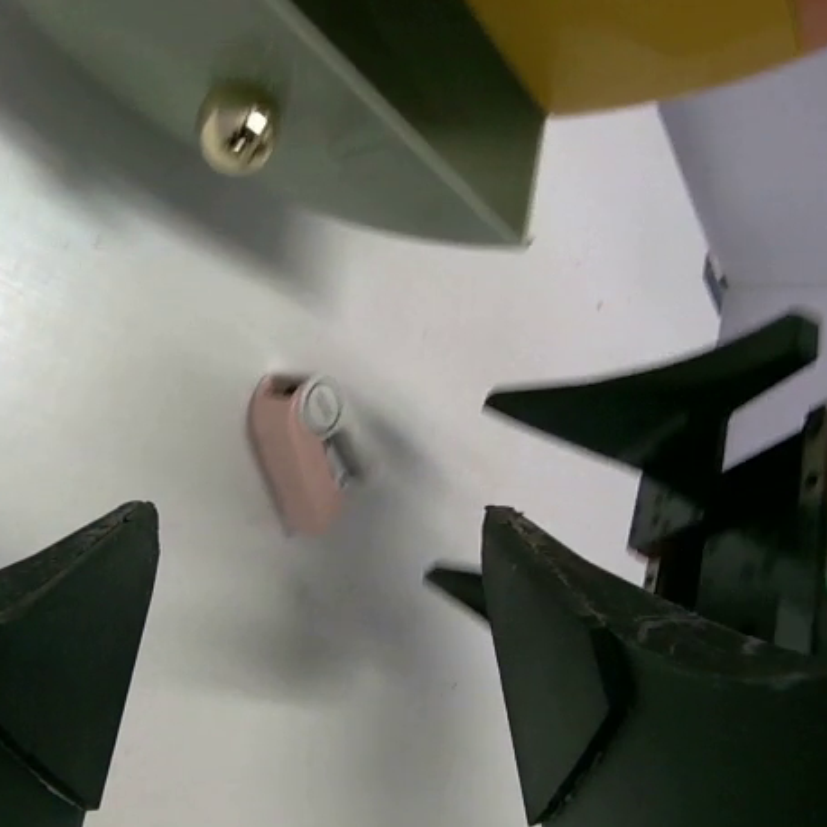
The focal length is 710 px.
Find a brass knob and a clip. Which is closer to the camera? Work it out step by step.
Brass knob: at (237, 129), depth ≈ 18.9 cm
Clip: at (289, 461), depth ≈ 28.2 cm
Depths: 18.9 < 28.2
Answer: brass knob
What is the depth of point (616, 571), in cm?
64.9
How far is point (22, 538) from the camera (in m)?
0.218
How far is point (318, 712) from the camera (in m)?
0.334
